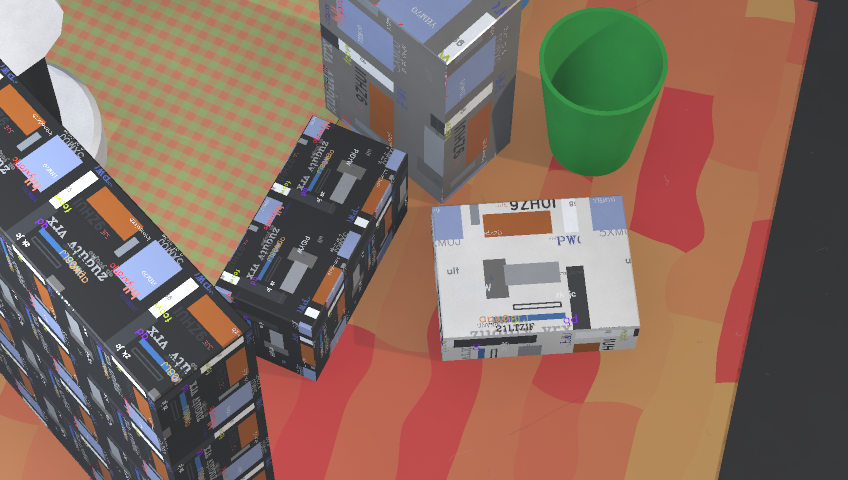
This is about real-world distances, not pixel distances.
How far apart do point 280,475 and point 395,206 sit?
0.570 feet

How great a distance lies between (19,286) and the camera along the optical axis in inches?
37.83

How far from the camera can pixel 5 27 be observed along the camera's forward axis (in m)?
1.078

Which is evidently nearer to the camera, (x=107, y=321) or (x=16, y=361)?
(x=107, y=321)

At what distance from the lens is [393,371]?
1.206m

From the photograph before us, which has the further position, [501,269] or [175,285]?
[501,269]

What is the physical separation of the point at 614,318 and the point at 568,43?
0.564ft

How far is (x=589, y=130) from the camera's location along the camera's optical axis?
120.7cm

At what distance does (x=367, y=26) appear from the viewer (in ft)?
3.807

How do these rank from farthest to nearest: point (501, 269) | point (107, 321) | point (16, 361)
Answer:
point (501, 269) > point (16, 361) > point (107, 321)

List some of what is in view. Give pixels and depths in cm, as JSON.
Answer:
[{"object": "box", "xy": [316, 244], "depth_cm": 116.6}]

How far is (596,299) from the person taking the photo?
1.193 metres

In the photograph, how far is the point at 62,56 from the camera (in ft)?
4.286

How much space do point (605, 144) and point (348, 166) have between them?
0.157 m

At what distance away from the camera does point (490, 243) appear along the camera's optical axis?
47.62 inches

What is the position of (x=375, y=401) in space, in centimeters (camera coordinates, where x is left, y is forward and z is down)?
(2.8, 119.7, 9.4)

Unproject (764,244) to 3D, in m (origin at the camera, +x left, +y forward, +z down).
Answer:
(-0.207, 1.248, 0.003)

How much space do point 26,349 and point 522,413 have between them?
29.7cm
